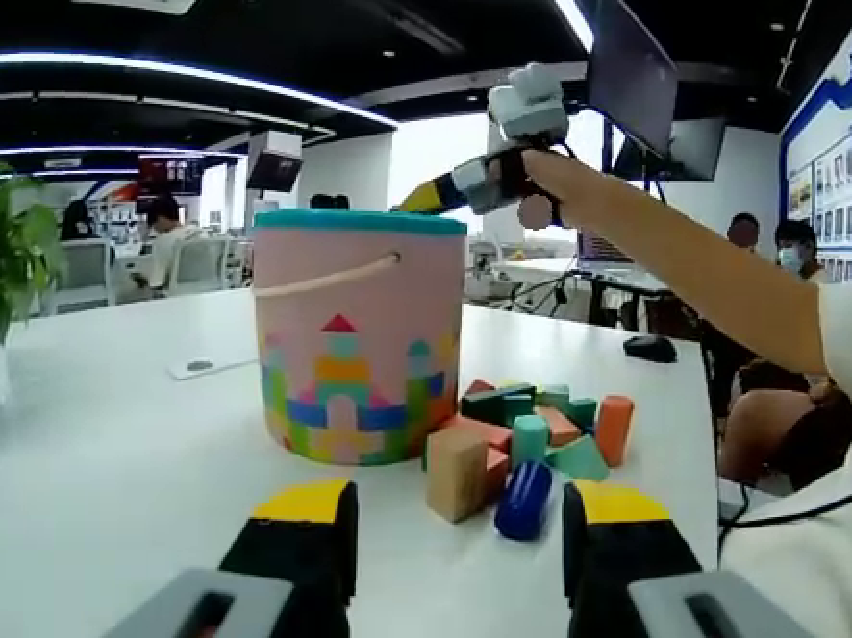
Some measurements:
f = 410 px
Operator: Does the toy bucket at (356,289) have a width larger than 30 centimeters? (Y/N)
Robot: N
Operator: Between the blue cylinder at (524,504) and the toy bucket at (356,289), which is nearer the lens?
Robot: the blue cylinder
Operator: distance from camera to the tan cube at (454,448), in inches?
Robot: ~10 inches
